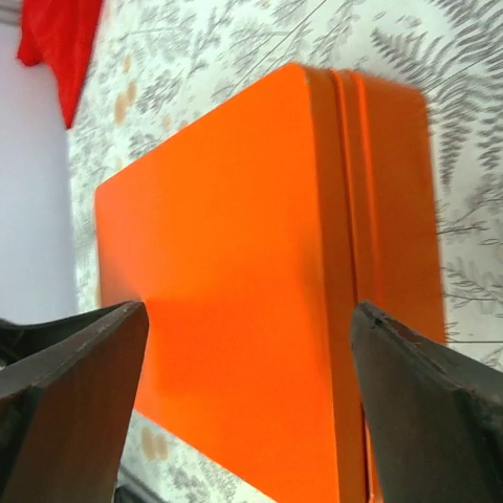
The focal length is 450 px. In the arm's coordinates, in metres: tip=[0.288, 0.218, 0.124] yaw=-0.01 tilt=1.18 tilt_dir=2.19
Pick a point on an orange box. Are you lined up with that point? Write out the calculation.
Orange box: pixel (268, 224)
Going straight down, the gripper lands at: (455, 289)
Error right in the picture ≈ -0.044 m
Error up in the picture ≈ 0.031 m
Picture right, in the arm's axes = (cos(yaw), sin(yaw)) = (cos(-0.01), sin(-0.01)) = (1.000, -0.010)
Picture up, in the arm's axes = (-sin(yaw), cos(yaw)) = (0.010, 1.000)
Move = error right * picture right + error up * picture up = -0.044 * (1.000, -0.010) + 0.031 * (0.010, 1.000) = (-0.044, 0.031) m
New position = tip + move = (0.288, 0.218) + (-0.044, 0.031) = (0.244, 0.249) m
Length of the move = sqrt((-0.044)^2 + 0.031^2) = 0.054 m
Lined up (within 0.02 m)? 0.054 >= 0.02, so no
